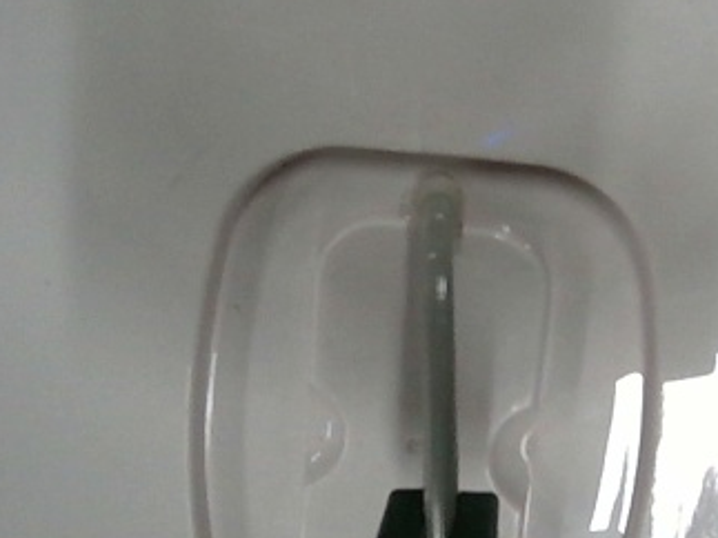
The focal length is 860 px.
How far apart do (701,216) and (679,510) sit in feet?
0.202

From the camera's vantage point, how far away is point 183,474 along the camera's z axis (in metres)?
0.195

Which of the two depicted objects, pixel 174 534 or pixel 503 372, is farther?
pixel 174 534

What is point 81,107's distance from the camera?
0.179m

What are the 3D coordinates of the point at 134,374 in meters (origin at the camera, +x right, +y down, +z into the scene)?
(-0.046, 0.022, 0.191)

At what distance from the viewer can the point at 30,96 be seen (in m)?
0.181

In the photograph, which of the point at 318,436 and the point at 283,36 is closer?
the point at 283,36

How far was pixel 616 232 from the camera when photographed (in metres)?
0.163

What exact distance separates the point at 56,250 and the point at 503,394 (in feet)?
0.316

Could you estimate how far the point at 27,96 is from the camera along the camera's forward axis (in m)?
0.181

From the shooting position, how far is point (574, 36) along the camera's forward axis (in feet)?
0.506

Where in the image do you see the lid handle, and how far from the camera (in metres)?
(434,350), 0.176 metres

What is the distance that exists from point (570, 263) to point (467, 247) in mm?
21

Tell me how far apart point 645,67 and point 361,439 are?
9.5cm

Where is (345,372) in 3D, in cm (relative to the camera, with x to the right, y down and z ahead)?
(-0.2, 2.1, 18.3)

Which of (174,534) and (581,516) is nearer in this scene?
(581,516)

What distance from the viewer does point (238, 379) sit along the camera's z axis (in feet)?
0.621

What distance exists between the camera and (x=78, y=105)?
179 mm
